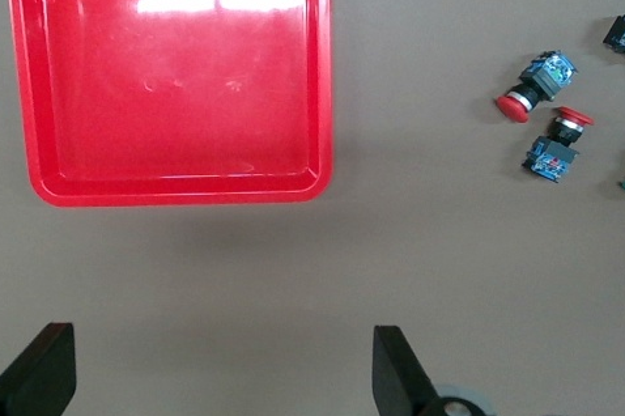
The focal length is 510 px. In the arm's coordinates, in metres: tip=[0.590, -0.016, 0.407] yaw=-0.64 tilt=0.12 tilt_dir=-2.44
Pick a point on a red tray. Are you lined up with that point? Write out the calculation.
Red tray: at (177, 69)
Going straight down, the gripper lands at: (258, 125)
Gap right in the image ≈ -0.088 m
Gap up in the image ≈ 0.064 m
Image right, in the arm's axes = (cos(yaw), sin(yaw)) = (cos(-0.64), sin(-0.64)) = (0.802, -0.597)
Image up, in the arm's axes = (-sin(yaw), cos(yaw)) = (0.597, 0.802)
Move = gap right × image right + gap up × image up = -0.088 × (0.802, -0.597) + 0.064 × (0.597, 0.802) = (-0.032, 0.104) m
Goal = tip + move = (0.590, -0.016) + (-0.032, 0.104) = (0.558, 0.088) m
Distance to move = √((-0.032)² + 0.104²) = 0.109 m
Lined up (within 0.02 m)? 0.109 ≥ 0.02, so no
